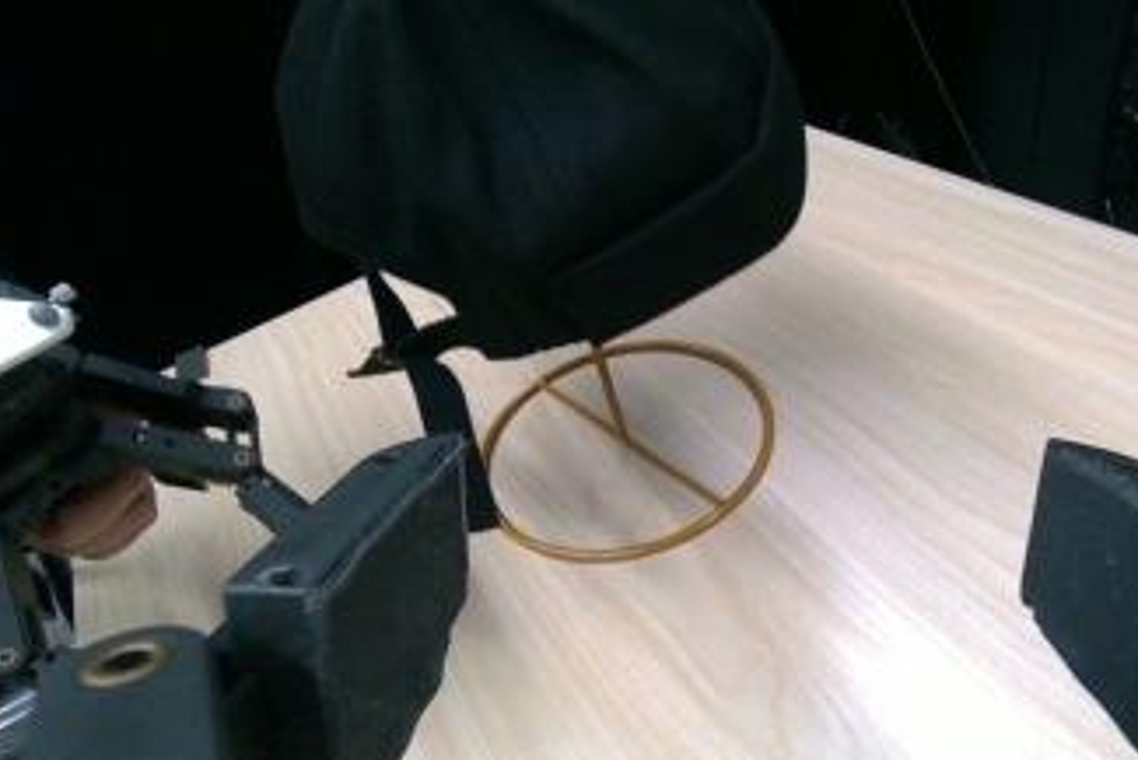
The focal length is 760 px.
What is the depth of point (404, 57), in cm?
21.6
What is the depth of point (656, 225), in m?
0.224
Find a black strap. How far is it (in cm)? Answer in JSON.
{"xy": [428, 397], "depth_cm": 29.0}
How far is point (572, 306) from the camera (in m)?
0.237
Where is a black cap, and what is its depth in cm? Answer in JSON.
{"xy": [533, 148], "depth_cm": 21.9}
